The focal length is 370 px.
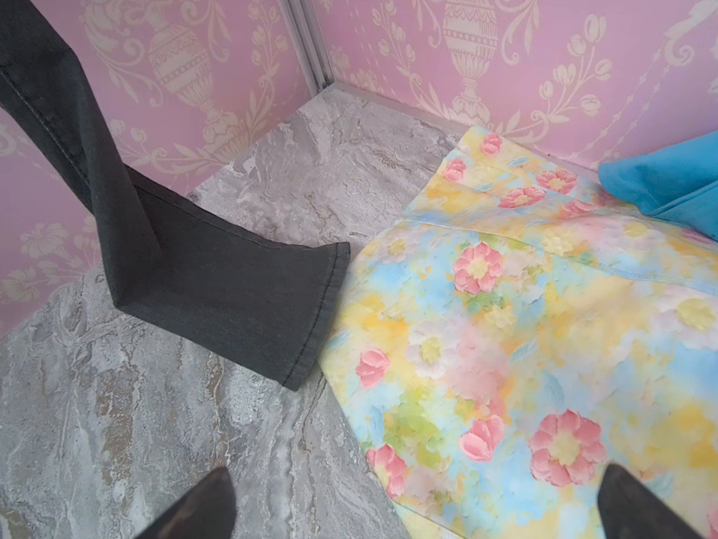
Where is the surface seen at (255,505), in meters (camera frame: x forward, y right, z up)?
(0.317, -0.081, -0.180)

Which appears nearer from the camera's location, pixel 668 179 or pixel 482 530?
pixel 482 530

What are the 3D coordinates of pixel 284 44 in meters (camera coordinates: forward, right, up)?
(0.667, -0.121, 0.359)

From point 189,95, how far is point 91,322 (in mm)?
329

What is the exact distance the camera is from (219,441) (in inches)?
14.04

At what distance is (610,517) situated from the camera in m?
0.08

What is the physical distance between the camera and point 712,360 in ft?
0.70

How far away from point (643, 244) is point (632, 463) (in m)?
0.16

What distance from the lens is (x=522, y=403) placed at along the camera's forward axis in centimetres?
27.1

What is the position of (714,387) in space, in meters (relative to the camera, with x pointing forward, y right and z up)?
(0.208, 0.228, -0.071)

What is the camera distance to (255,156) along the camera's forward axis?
602 millimetres

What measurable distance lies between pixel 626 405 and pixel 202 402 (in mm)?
364

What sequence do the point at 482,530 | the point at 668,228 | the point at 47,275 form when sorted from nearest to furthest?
the point at 482,530 → the point at 668,228 → the point at 47,275

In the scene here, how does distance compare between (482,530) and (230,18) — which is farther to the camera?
(230,18)

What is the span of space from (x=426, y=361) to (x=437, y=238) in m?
0.12

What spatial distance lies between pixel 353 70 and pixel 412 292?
0.47 m

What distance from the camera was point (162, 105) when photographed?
584 millimetres

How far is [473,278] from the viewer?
13.19 inches

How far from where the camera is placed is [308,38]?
0.67 metres

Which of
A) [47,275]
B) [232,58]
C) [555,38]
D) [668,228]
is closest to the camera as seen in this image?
[668,228]

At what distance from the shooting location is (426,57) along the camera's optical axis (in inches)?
20.79

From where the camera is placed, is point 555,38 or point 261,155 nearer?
point 555,38

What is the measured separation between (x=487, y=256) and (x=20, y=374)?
1.697 ft
